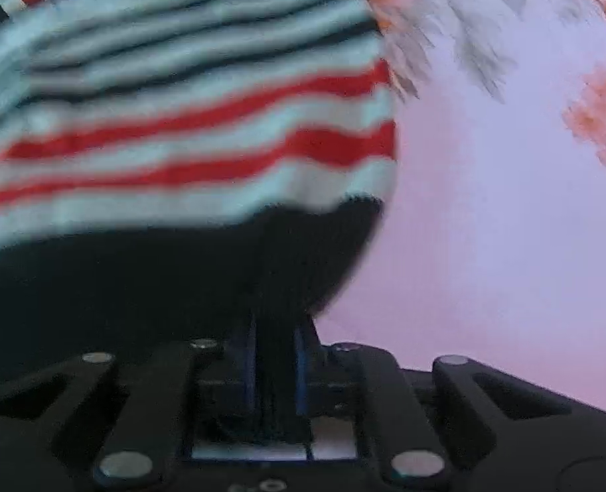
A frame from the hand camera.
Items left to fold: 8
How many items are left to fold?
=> 8 items
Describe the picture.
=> A black gripper is in front of a striped piece of fabric lying on a pink surface with a floral pattern.
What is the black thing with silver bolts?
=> It is a robotic or hand-held gripper.
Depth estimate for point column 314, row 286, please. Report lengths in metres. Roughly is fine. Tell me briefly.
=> The distance from the camera to point column 314, row 286 is 0.18 metres.
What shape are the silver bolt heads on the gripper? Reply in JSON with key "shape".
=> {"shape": "round"}
